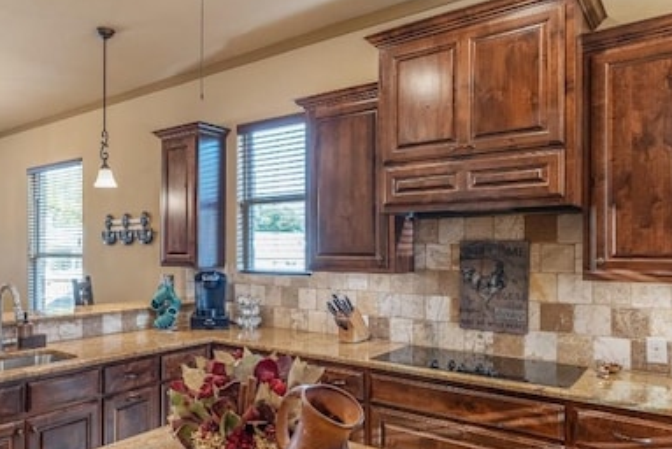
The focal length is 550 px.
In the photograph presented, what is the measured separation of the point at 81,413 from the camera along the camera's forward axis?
2.60 meters

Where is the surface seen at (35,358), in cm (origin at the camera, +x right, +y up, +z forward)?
(-169, -76, 284)

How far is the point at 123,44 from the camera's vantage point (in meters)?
3.78

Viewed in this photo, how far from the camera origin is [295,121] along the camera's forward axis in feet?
12.6

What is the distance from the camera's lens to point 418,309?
3.31 metres

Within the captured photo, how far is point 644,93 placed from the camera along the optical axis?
8.32 feet

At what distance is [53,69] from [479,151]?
133 inches

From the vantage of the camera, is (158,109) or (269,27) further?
(158,109)

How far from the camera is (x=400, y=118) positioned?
2.91 metres

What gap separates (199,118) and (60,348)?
2.15 meters

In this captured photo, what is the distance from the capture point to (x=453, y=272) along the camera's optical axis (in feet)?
10.5

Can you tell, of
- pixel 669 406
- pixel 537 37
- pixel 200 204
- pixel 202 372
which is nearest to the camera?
pixel 202 372

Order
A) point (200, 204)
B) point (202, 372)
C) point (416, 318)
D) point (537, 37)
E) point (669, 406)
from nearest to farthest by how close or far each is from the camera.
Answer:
point (202, 372)
point (669, 406)
point (537, 37)
point (416, 318)
point (200, 204)

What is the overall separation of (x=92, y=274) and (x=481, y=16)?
402cm

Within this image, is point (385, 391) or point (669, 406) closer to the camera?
point (669, 406)

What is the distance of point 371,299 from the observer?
11.4 feet

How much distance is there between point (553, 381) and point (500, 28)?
1567 millimetres

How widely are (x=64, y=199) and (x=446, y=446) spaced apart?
178 inches

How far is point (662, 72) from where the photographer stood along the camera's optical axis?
8.24 ft

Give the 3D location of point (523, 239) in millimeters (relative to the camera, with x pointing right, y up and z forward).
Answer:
(941, -85, 3016)

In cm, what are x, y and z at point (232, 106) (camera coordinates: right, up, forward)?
(-80, 89, 415)

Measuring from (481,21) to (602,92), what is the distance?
0.60m

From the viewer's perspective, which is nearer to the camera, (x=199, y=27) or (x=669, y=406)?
(x=669, y=406)
